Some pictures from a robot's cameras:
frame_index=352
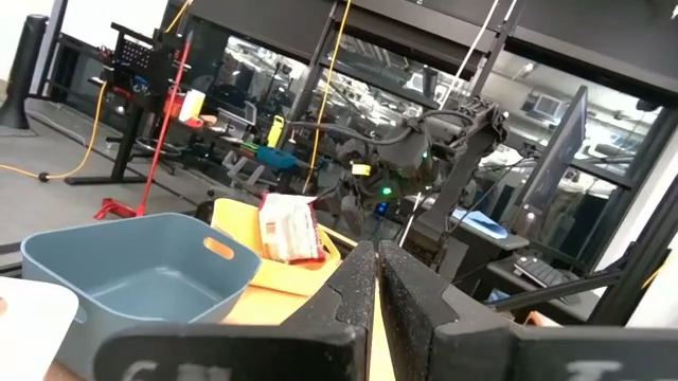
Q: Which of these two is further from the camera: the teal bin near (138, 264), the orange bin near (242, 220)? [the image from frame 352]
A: orange bin
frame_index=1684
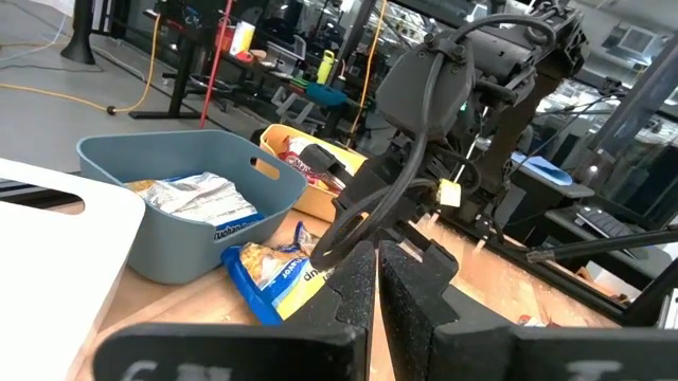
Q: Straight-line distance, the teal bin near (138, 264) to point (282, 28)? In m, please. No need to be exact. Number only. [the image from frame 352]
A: 3.4
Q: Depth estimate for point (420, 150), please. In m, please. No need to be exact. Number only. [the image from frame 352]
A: 0.5
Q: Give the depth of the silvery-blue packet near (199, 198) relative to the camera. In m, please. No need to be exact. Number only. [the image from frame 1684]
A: 0.4
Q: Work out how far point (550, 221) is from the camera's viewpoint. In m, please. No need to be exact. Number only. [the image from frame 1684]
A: 1.0
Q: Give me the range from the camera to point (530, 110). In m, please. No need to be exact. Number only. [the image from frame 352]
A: 3.4
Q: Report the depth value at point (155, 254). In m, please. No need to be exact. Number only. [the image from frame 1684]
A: 0.3
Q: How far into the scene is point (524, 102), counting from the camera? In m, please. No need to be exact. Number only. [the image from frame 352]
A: 3.4
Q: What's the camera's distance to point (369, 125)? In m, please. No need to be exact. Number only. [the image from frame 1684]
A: 3.5
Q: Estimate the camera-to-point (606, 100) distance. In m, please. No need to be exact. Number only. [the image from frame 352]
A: 3.2
